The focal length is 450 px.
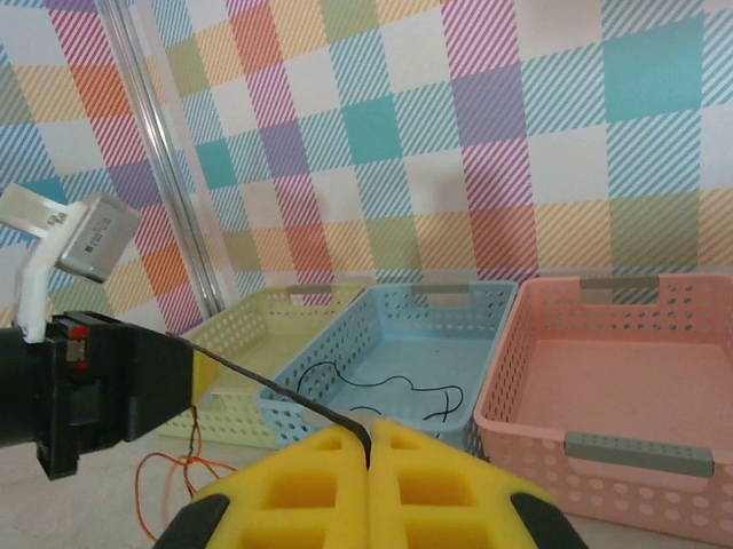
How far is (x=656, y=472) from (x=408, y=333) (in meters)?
0.390

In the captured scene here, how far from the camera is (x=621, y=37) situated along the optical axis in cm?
47.6

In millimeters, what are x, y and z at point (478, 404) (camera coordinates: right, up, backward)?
(91, -100, -350)

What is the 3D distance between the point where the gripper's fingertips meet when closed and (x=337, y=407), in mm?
452

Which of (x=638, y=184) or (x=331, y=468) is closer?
(x=331, y=468)

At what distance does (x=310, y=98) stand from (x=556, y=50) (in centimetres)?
35.5

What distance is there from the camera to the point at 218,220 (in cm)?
91.1

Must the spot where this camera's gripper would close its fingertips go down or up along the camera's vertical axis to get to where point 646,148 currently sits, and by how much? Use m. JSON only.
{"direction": "up", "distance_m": 0.179}

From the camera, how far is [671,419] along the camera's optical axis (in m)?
0.399

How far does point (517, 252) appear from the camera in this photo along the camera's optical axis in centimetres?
62.0

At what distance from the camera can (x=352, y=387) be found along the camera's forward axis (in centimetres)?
56.4

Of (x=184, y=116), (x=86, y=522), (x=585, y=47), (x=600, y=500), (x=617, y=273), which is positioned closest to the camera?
(x=600, y=500)

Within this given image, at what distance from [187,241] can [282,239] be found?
246 mm

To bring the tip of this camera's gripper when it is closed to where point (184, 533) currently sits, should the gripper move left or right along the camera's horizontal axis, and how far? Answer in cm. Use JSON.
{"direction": "left", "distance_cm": 2.4}

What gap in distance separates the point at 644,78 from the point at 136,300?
87.4 centimetres

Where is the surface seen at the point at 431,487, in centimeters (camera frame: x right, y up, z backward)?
(1.1, -3.4, -7.2)

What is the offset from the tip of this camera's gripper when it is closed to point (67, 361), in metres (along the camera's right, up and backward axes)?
(-0.131, -0.003, -0.103)

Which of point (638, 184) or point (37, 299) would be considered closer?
point (37, 299)

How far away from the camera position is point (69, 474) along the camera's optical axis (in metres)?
0.195

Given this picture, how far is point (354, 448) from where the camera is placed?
0.078 meters

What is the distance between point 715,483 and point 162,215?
92.6 cm

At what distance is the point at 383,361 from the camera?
0.605 metres

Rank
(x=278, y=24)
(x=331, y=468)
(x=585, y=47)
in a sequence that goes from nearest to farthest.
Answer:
(x=331, y=468)
(x=585, y=47)
(x=278, y=24)

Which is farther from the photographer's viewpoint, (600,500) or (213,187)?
(213,187)

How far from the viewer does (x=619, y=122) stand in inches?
19.87

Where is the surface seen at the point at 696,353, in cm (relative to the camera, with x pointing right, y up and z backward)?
(36.1, -8.4, -47.9)

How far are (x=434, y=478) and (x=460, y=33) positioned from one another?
0.597m
